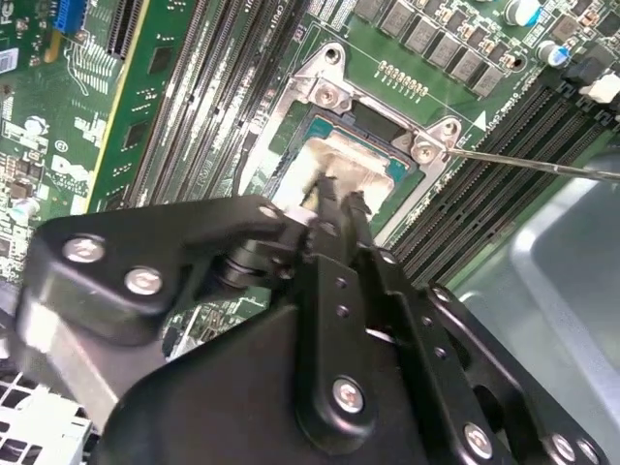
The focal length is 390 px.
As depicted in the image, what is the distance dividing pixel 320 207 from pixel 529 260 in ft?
0.352

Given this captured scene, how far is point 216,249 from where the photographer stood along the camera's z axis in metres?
0.094

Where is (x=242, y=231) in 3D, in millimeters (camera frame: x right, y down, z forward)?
(-17, 0, 101)

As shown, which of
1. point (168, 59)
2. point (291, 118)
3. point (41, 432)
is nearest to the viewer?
point (168, 59)

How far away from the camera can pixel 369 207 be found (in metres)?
0.169

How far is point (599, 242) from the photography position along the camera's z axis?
0.497 feet

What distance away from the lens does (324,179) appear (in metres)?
0.156

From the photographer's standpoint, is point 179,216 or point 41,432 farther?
point 41,432

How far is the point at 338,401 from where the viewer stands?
6.0 centimetres

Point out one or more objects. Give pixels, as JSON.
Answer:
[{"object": "thin steel wire lever", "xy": [528, 166]}]

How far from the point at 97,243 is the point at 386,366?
0.063m

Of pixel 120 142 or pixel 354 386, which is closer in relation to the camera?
pixel 354 386

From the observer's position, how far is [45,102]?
0.152m

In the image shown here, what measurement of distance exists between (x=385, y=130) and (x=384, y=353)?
0.098m

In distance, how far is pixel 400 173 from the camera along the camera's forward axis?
0.162 meters

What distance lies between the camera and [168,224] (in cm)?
8.5

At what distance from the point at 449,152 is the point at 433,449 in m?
0.119

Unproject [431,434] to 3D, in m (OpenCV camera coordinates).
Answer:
(0.022, 0.036, 0.068)
